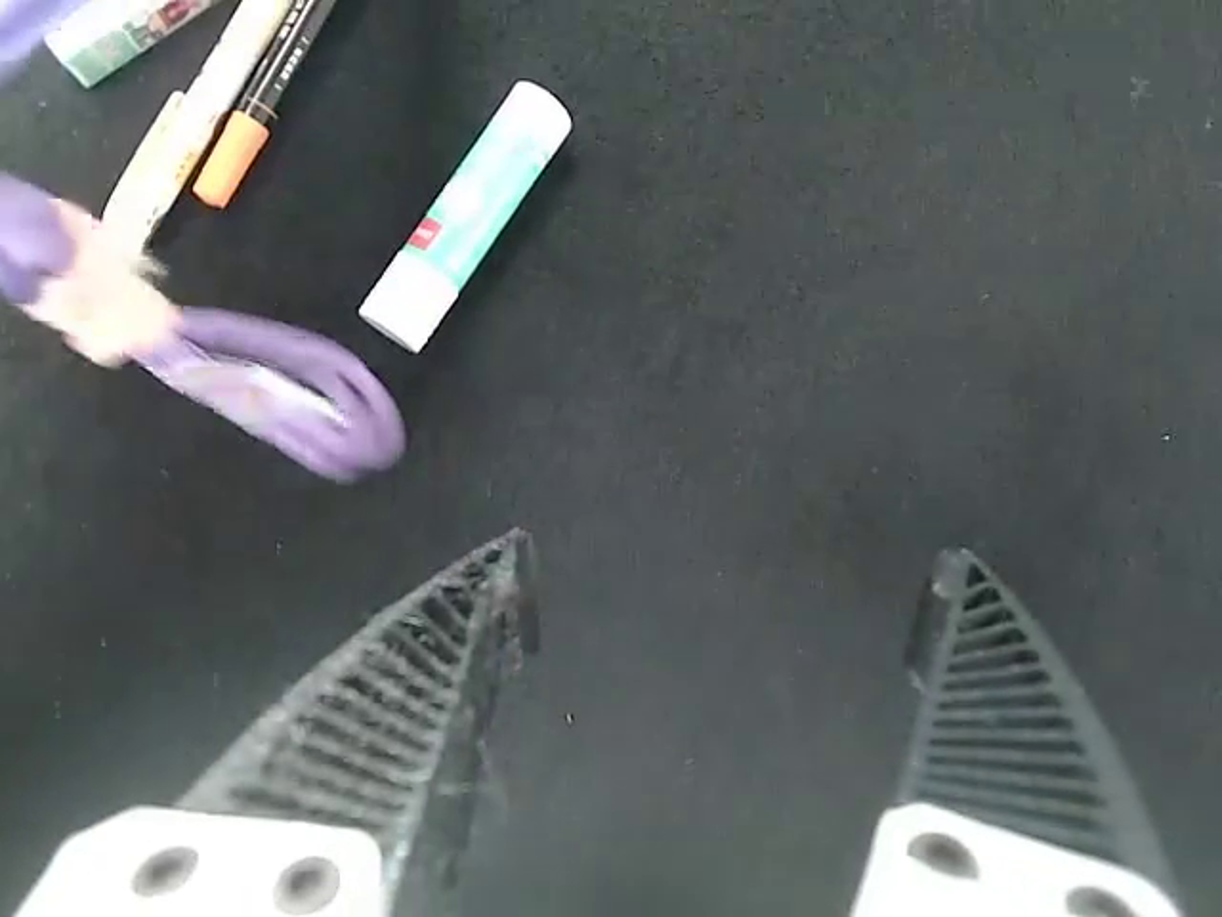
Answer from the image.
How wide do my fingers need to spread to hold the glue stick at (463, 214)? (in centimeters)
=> 1.9 centimeters
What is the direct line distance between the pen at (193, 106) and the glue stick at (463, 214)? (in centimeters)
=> 8.1 centimeters
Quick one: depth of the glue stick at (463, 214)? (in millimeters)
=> 233 millimeters
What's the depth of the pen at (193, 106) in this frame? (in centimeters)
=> 23.9 centimeters
